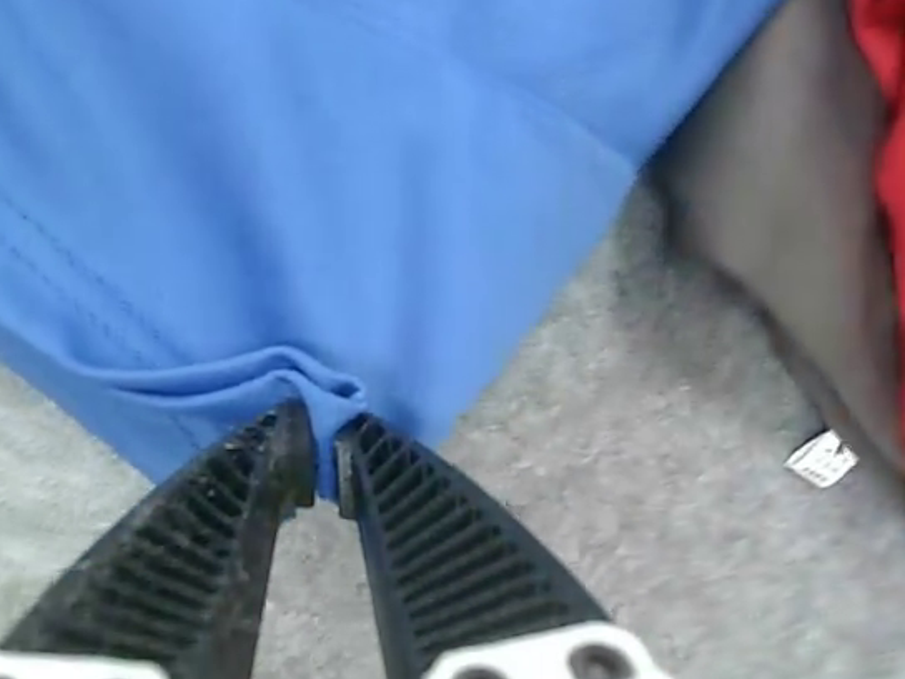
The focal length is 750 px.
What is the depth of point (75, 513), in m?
0.146
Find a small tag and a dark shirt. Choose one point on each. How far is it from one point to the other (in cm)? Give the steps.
Small tag: at (822, 460), depth ~ 19.7 cm
Dark shirt: at (772, 252), depth ~ 14.4 cm
Offset in the image plane ~ 6.4 cm
Depth offset = 19.7 - 14.4 = 5.3 cm
Total distance = sqrt(offset in the image plane**2 + depth offset**2) = sqrt(6.4**2 + 5.3**2) = 8.3 cm
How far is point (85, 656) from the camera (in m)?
0.080
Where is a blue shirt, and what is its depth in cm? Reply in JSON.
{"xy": [275, 152], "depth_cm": 13.6}
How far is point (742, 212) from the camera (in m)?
0.142
